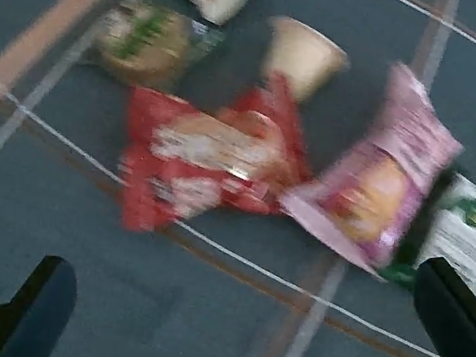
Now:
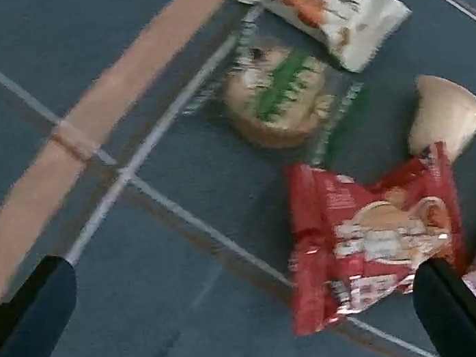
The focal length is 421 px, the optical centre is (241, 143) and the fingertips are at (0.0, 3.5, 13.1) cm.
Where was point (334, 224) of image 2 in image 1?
[153, 130]
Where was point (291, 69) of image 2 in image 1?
[152, 21]
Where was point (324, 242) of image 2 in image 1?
[146, 146]
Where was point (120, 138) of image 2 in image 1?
[24, 82]
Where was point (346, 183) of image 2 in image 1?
[178, 102]
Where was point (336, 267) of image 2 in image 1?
[156, 167]
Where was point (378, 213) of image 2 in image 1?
[198, 123]
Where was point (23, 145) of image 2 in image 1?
out of view
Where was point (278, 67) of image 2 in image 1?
[142, 19]
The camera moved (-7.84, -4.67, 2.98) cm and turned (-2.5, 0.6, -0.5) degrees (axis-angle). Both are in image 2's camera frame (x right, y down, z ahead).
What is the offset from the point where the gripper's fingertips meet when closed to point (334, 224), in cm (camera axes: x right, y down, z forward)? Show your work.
Match in image 1: (153, 130)
Lens distortion: small
Corrected for the turn = (153, 130) rotated by (2.5, -0.6, 0.5) degrees = (148, 111)
Shift in x = 148 - 334 = -186 px
Pixels from centre = 148 - 241 = -93 px
Depth = (focal length * move right - pixels from centre * move ahead) / shift = (421 * (-7.84) - (-93) * 2.98) / (-186) = (-3300.64 - (-277.14)) / (-186) = -3023.5 / (-186) = 16.3 cm
Right of the camera = (x - centre x) * depth / focal length = (334 - 241) * 16.3 / 421 = 3.6 cm
Down from the camera = (y - centre y) * depth / focal length = (224 - 143) * 16.3 / 421 = 3.1 cm
Offset = (right, down, depth) - fingertips = (3.6, 3.1, 16.3) - (0.0, 3.5, 13.1) = (3.6, -0.4, 3.2) cm
If I closed now, would that point be between the fingertips? no
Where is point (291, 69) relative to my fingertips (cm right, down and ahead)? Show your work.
Match in image 1: (152, 21)
Lens distortion: small
Corrected for the turn = (152, 21) rotated by (2.5, -0.6, 0.5) degrees = (147, 0)
Shift in x = 147 - 291 = -144 px
Pixels from centre = 147 - 241 = -94 px
Depth = (focal length * move right - pixels from centre * move ahead) / shift = (421 * (-7.84) - (-94) * 2.98) / (-144) = (-3300.64 - (-280.12)) / (-144) = -3020.52 / (-144) = 21.0 cm
Right of the camera = (x - centre x) * depth / focal length = (291 - 241) * 21.0 / 421 = 2.5 cm
Down from the camera = (y - centre y) * depth / focal length = (69 - 143) * 21.0 / 421 = -3.7 cm
Offset = (right, down, depth) - fingertips = (2.5, -3.7, 21.0) - (0.0, 3.5, 13.1) = (2.5, -7.2, 7.9) cm
If I closed now, would that point be between the fingertips? no
